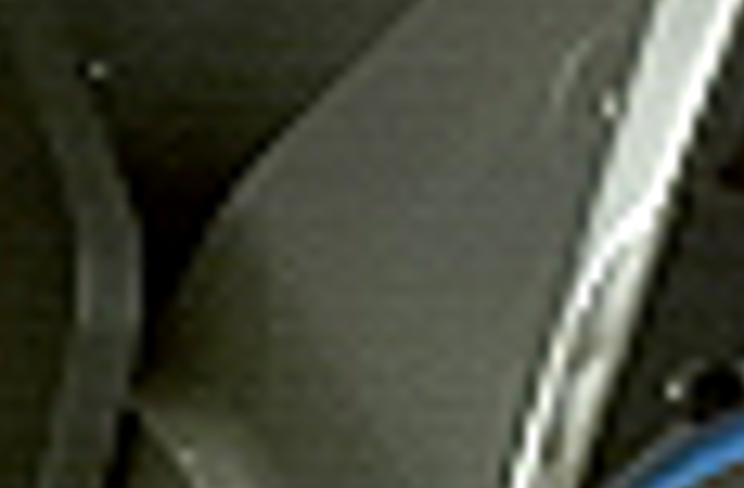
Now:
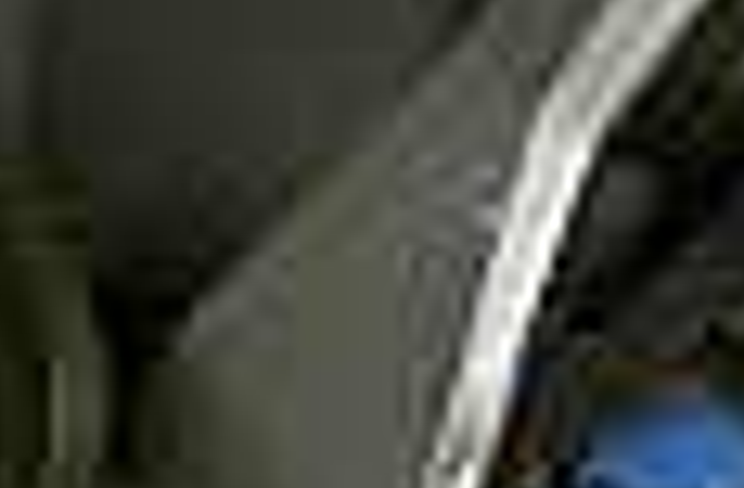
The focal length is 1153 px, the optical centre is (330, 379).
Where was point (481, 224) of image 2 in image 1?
[613, 54]
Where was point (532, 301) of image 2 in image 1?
[678, 153]
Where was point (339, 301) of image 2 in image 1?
[428, 160]
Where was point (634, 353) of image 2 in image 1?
out of view
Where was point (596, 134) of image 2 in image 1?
out of view
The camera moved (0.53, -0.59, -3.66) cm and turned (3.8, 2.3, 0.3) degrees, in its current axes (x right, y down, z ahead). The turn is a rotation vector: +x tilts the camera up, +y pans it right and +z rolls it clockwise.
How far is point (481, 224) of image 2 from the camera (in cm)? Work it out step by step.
Same point in image 1: (613, 54)
Lens distortion: small
Without the rotation = (613, 54) rotated by (-3.8, -2.3, -0.3) degrees = (559, 136)
Parallax in y = 136 - 224 = -88 px
Pixels from centre = 136 - 379 = -243 px
Depth = (focal length * move down - pixels from centre * move ahead) / parallax = (1153 * (-0.59) - (-243) * (-3.66)) / (-88) = (-680.27 - 889.38) / (-88) = -1569.65 / (-88) = 17.8 cm
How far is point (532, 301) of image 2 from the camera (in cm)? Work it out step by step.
Same point in image 1: (678, 153)
Lens distortion: small
Without the rotation = (678, 153) rotated by (-3.8, -2.3, -0.3) degrees = (624, 232)
Parallax in x = 624 - 532 = 92 px
Pixels from centre = 624 - 330 = 294 px
Depth = (focal length * move right - pixels from centre * move ahead) / parallax = (1153 * 0.53 - 294 * (-3.66)) / 92 = (611.09 - (-1076.04)) / 92 = 1687.13 / 92 = 18.3 cm
